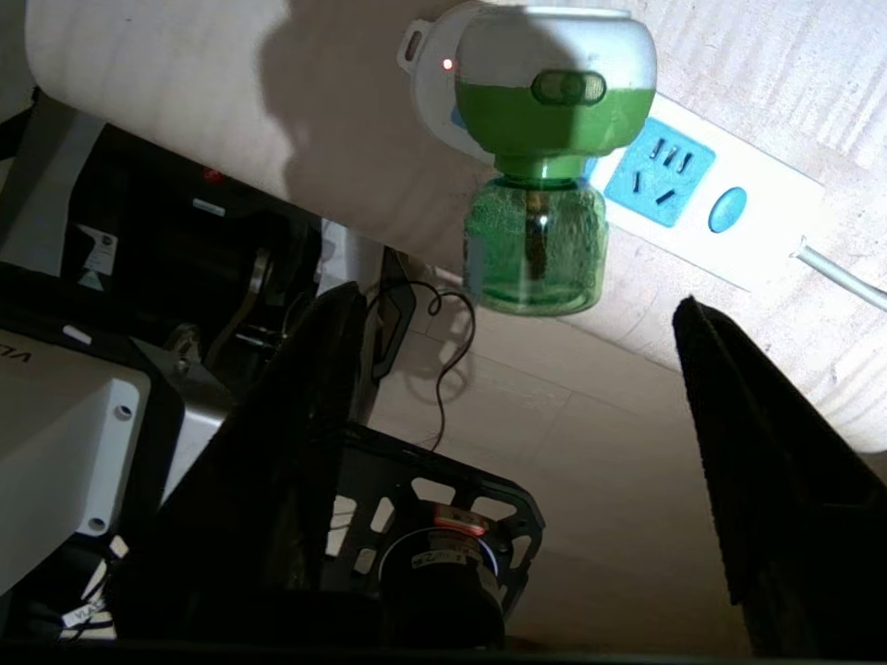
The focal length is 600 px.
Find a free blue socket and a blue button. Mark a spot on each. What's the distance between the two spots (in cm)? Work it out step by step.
Free blue socket: at (660, 172), depth ≈ 24.4 cm
Blue button: at (727, 208), depth ≈ 25.0 cm
Difference in the image plane ≈ 3.4 cm
Depth difference = 25.0 - 24.4 = 0.6 cm
Distance = sqrt(difference in the image plane^2 + depth difference^2) = sqrt(3.4^2 + 0.6^2) = 3.5 cm
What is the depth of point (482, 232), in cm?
17.8
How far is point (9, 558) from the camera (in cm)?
35.1
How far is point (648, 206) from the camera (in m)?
0.250
